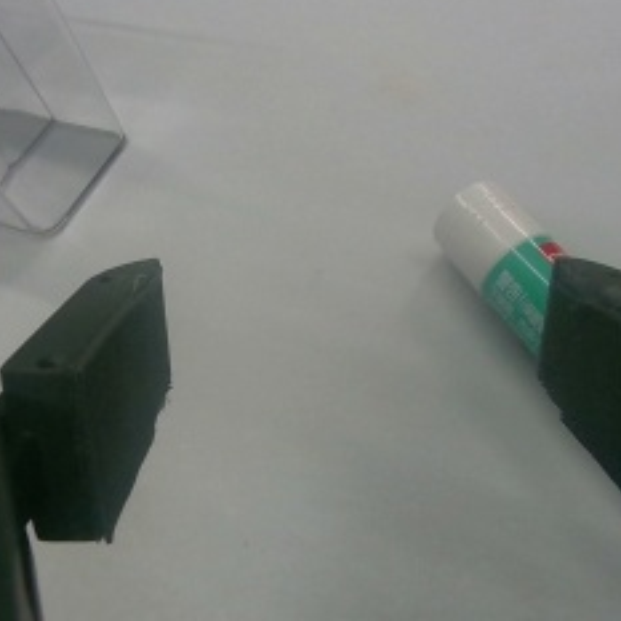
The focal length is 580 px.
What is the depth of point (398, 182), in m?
0.213
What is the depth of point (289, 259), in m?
0.201
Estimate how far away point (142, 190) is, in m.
0.229
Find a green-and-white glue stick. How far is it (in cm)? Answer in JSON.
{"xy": [499, 249], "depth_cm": 16.2}
